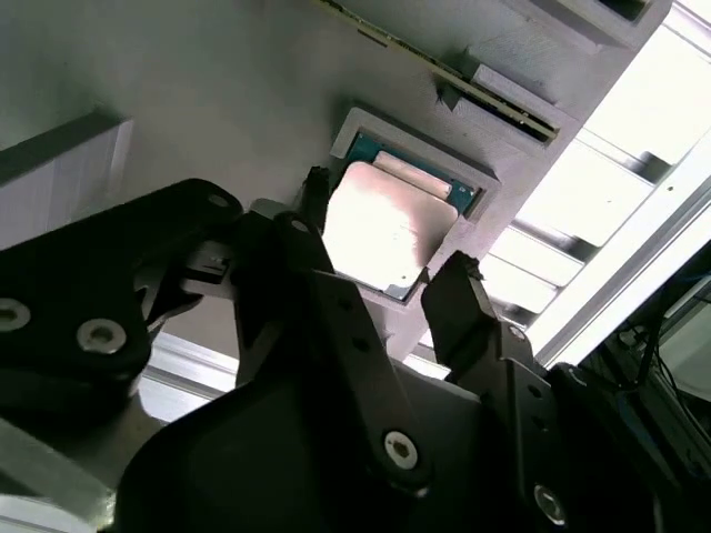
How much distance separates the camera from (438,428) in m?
0.077

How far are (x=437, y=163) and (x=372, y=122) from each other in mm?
26

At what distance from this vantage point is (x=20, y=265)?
67 mm

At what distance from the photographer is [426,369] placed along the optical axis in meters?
0.225

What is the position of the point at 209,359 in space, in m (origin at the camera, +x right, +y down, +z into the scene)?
(-0.074, 0.049, 0.225)

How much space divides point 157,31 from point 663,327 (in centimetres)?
128.6

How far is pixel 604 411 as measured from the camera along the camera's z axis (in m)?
0.097

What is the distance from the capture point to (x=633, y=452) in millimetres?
87

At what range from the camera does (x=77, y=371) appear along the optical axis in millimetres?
58

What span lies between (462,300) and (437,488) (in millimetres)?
76

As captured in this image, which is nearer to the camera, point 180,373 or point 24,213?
point 24,213

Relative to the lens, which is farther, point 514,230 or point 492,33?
point 514,230

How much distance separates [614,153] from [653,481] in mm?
122

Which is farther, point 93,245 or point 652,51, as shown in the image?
point 652,51

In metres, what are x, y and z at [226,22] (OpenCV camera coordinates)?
(-0.040, -0.077, 0.138)

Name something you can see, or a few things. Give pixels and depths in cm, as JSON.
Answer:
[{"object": "silver-topped cpu", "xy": [389, 222], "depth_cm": 15.6}]

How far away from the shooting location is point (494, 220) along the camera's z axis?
0.171m

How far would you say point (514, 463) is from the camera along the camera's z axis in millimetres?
70
